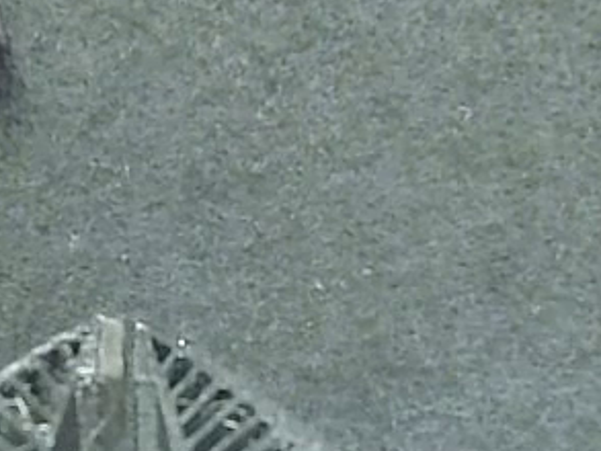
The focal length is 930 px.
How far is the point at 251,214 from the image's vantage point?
0.146 m

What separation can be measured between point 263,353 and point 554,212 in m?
0.049

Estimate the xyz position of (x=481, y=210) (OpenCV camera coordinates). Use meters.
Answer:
(0.027, -0.002, 0.148)

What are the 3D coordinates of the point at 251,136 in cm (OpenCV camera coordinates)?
(-0.8, -1.4, 14.7)

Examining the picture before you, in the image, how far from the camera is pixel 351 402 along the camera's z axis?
0.476 feet

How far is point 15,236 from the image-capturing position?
142 millimetres

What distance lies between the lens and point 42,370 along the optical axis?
11.5cm

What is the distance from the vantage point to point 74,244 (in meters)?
0.143

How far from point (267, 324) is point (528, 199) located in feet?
0.143

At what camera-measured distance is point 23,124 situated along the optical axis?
144 millimetres

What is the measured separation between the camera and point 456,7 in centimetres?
15.0

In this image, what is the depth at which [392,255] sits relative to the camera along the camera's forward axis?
0.147 meters

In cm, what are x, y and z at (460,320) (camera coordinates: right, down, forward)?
(2.4, 1.4, 14.7)

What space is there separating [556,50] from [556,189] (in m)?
0.021

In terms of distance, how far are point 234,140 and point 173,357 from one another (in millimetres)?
41

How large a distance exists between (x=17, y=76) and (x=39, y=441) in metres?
0.065

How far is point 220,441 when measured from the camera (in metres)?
0.109

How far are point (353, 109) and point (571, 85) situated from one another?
32mm
